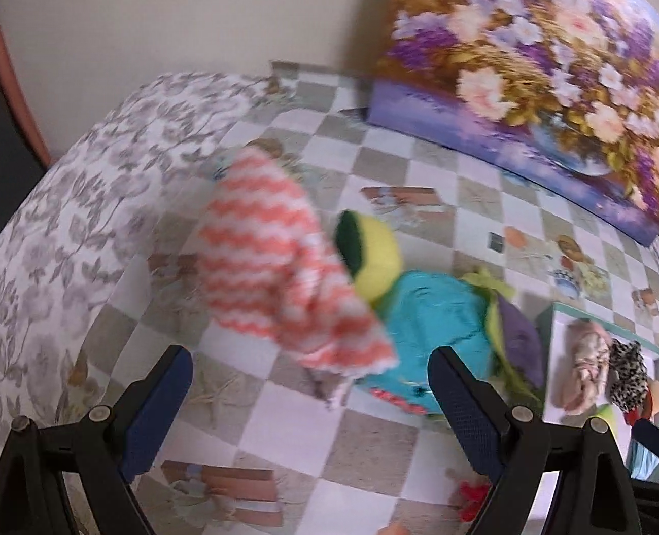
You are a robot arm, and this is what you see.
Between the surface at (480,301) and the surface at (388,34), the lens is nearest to the surface at (480,301).
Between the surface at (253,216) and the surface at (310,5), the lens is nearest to the surface at (253,216).
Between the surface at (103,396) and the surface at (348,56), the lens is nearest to the surface at (103,396).
